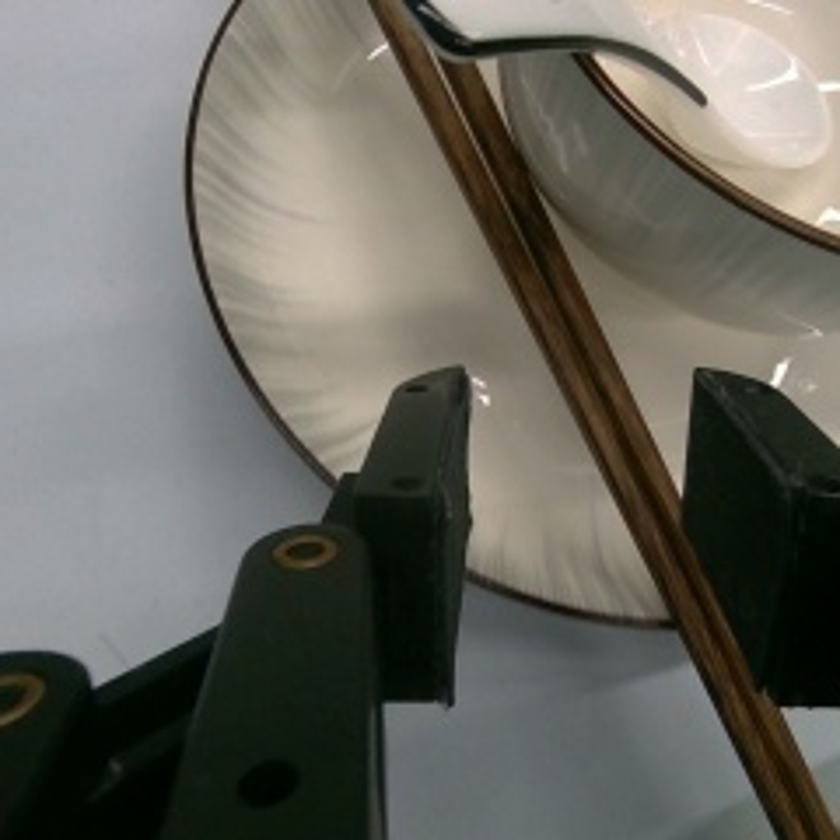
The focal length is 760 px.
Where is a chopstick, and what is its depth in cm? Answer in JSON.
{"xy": [449, 92], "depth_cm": 16.1}
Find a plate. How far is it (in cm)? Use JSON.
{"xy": [358, 292], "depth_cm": 16.7}
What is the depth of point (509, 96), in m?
0.138
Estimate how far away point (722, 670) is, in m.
0.116
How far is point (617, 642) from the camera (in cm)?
16.3
